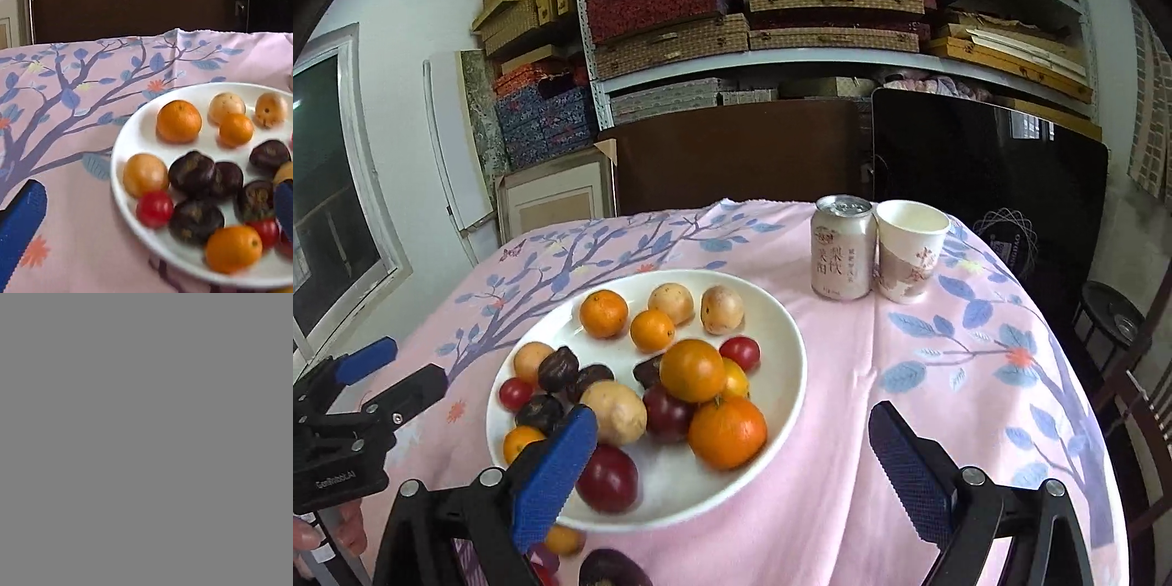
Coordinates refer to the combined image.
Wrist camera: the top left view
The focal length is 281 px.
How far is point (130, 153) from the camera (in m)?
0.264
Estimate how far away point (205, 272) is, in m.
0.156
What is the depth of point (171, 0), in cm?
106.2
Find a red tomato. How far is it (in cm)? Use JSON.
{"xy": [154, 208], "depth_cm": 19.8}
